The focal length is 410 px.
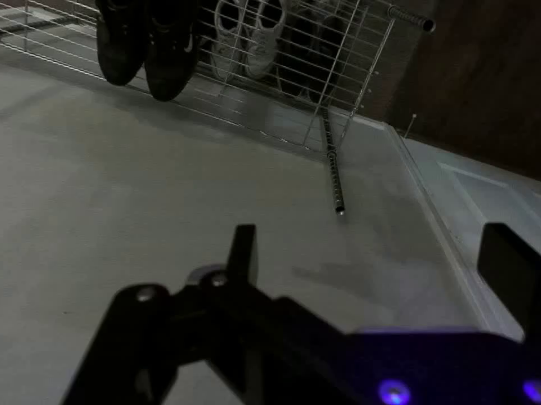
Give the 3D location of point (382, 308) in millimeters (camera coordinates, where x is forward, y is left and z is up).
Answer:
(693, -192, -181)

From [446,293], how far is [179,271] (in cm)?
50.8

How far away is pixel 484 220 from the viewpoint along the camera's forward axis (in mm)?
1169

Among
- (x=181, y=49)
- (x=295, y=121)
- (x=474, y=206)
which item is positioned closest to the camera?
(x=181, y=49)

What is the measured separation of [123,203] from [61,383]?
342 millimetres

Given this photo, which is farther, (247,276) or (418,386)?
(247,276)

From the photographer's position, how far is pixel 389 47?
4.915 feet

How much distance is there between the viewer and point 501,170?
5.482ft

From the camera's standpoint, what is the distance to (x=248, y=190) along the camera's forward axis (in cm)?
90.5

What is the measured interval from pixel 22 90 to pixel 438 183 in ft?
3.878

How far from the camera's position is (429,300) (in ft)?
2.474

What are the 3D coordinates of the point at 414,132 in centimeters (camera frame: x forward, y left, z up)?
(164.2, -58.3, 28.4)

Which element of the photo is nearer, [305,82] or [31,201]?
[31,201]

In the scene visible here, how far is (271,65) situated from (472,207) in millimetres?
779

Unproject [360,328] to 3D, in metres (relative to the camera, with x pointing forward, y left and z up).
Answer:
(0.636, -0.141, -0.196)

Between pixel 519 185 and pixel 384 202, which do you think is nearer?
pixel 384 202

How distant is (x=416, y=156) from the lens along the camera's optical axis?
1482 mm

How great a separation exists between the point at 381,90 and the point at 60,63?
3.549ft

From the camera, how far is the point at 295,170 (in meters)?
1.067

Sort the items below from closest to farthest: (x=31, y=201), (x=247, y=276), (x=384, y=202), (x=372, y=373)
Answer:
(x=372, y=373), (x=247, y=276), (x=31, y=201), (x=384, y=202)

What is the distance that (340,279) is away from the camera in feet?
2.379

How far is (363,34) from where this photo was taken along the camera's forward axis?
1.449 metres

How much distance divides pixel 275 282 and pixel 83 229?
12.10 inches
